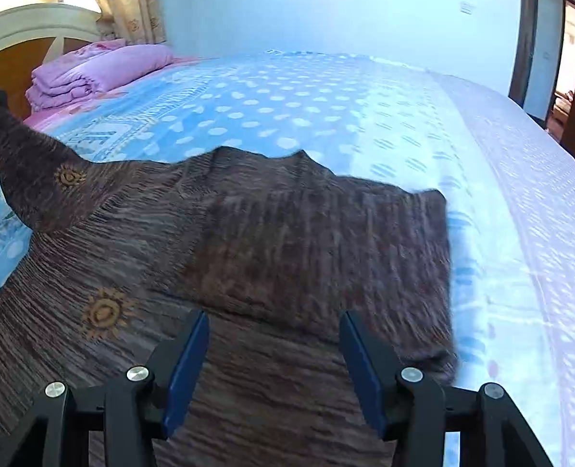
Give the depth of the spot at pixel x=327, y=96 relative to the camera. 22.7 in.
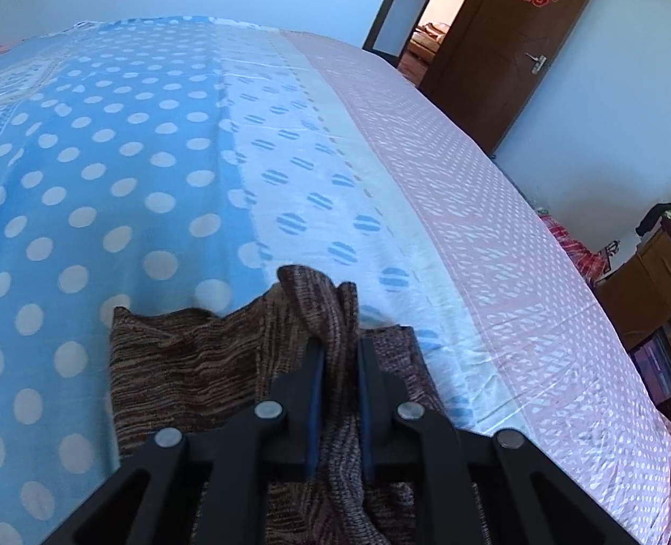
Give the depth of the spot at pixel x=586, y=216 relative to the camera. 59.9 in.
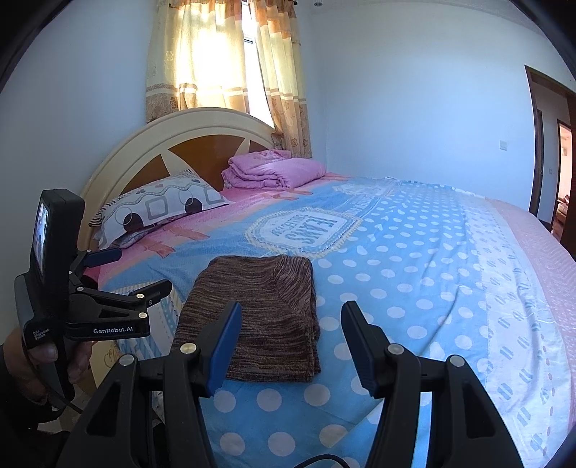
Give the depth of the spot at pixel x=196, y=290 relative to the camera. 13.1 in.
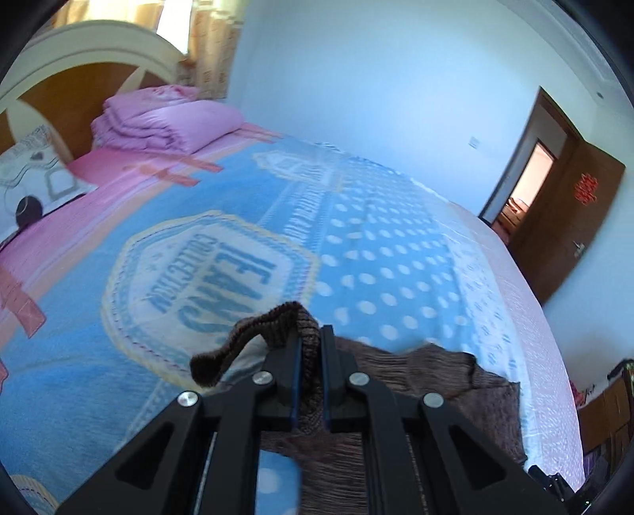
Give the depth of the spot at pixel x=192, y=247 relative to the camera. 14.5 in.
